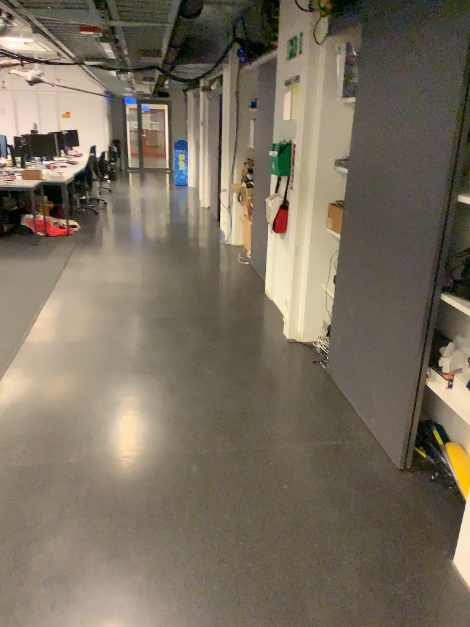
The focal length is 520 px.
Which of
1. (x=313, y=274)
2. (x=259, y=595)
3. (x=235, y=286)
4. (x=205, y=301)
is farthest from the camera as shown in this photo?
(x=235, y=286)

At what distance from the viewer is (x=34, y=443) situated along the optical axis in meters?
2.53

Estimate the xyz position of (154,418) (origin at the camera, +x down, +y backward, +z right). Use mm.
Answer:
(599, -2775, -426)

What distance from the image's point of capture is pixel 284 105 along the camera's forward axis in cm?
412

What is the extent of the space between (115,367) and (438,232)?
2135 mm

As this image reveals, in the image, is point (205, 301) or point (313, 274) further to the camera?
point (205, 301)

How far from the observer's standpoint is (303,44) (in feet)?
11.7

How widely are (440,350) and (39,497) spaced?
1822 millimetres

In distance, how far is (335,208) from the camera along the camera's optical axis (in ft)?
10.3

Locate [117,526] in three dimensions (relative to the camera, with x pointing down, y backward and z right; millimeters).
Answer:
(859, -2029, -455)

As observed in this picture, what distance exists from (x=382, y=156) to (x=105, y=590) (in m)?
2.16

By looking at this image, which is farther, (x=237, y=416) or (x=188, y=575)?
(x=237, y=416)

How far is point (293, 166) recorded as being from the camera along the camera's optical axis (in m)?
3.85

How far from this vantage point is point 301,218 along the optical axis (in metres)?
3.74

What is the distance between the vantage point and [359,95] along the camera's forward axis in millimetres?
2723

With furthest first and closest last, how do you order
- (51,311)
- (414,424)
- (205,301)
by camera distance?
1. (205,301)
2. (51,311)
3. (414,424)

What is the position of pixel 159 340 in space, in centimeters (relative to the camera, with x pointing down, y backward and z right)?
(24, -375, -54)

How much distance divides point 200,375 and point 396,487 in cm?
141

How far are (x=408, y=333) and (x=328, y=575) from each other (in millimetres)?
1052

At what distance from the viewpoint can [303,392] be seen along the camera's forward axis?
3121 millimetres

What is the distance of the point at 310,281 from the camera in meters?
3.68

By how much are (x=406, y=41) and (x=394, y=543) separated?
2.05 meters

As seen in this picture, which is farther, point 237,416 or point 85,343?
point 85,343
